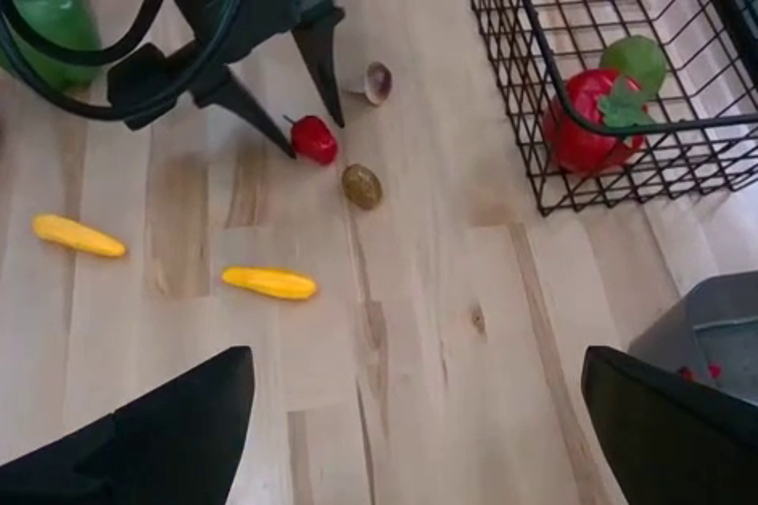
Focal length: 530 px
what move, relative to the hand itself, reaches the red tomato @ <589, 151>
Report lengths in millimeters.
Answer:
right: 127 millimeters; up: 17 millimeters; forward: 263 millimeters
